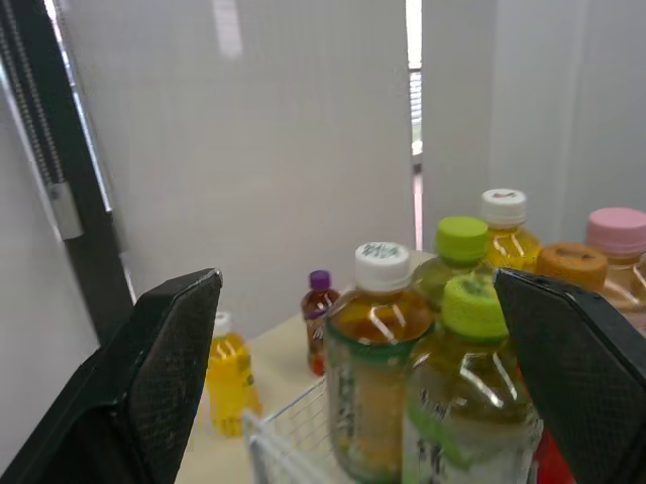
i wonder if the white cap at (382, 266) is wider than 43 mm no
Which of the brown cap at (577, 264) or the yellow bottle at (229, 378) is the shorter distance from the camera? brown cap
